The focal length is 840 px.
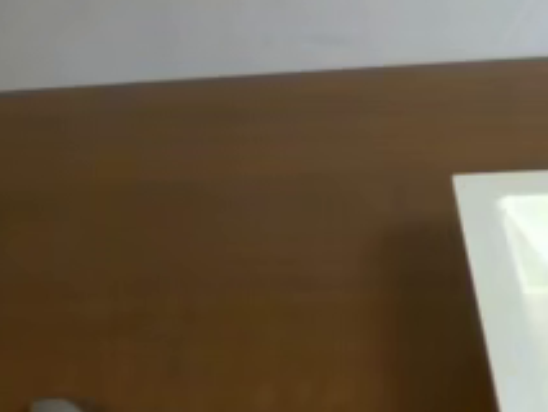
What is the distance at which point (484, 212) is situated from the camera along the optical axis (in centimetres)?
35.1

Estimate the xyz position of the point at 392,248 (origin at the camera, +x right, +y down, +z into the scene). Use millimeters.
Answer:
(59, 21, 418)

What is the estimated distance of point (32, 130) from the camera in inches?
23.00

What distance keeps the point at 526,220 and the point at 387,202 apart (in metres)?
0.107

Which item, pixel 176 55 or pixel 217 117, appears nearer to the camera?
pixel 217 117

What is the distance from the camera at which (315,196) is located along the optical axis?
1.540ft

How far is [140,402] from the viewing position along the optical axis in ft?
1.140

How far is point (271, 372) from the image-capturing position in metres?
0.355

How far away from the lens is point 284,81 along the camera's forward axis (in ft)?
1.988

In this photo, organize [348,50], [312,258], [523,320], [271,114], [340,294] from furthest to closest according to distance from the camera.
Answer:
[348,50], [271,114], [312,258], [340,294], [523,320]

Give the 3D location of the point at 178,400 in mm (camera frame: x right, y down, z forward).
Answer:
(-39, 79, 346)

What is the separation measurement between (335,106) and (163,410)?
0.280 m

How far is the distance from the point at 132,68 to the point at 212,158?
0.486ft

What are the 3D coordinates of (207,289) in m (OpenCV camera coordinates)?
(-0.032, 0.040, 0.409)

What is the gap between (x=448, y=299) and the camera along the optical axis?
14.96 inches

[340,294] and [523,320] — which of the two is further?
[340,294]

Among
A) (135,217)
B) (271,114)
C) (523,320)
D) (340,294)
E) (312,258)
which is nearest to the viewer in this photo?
(523,320)

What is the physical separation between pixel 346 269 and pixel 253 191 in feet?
0.308

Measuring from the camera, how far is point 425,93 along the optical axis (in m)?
0.564

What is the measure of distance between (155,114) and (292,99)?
9.5cm

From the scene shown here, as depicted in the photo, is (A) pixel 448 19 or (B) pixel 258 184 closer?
(B) pixel 258 184

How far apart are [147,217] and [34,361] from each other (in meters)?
0.118

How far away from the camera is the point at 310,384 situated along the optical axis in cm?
34.6
